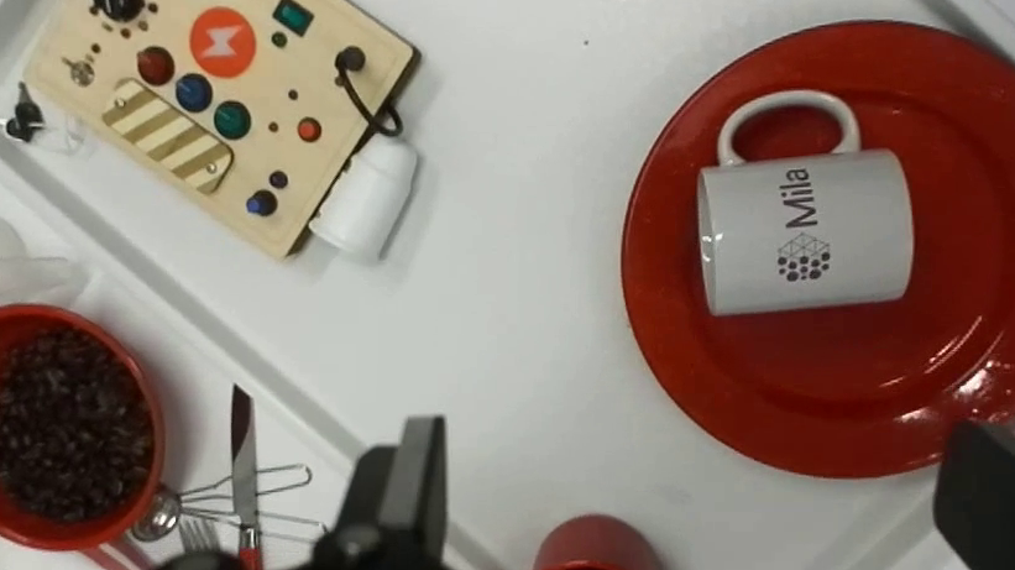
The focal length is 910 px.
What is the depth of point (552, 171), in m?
0.545
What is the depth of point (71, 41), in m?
0.564
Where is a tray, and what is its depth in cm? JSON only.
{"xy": [574, 8], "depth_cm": 53.0}
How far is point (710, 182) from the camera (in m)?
0.474
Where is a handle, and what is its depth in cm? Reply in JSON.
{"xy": [821, 100], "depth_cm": 49.8}
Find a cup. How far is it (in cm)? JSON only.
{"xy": [805, 218], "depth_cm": 45.2}
